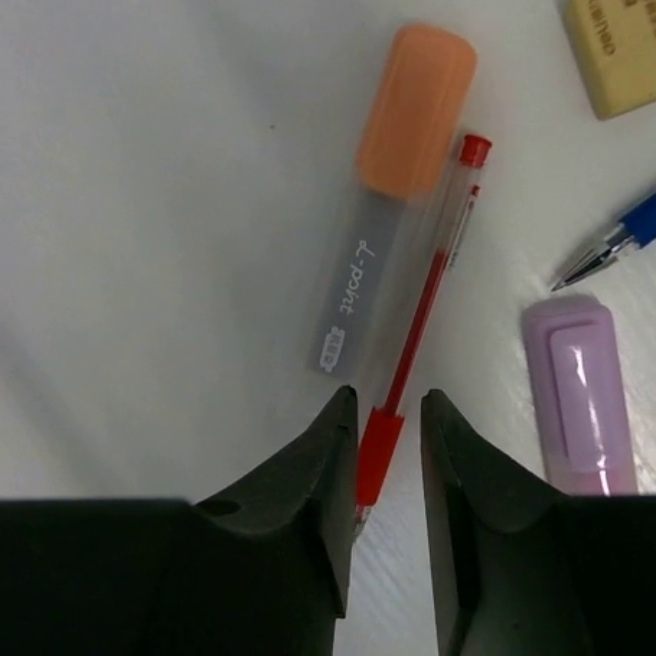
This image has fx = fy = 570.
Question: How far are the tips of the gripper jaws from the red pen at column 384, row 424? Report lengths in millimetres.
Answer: About 24 millimetres.

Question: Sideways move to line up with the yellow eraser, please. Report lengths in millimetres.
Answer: 59 millimetres right.

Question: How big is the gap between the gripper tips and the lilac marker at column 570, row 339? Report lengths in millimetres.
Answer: About 51 millimetres.

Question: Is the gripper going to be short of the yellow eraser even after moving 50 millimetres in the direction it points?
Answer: Yes.

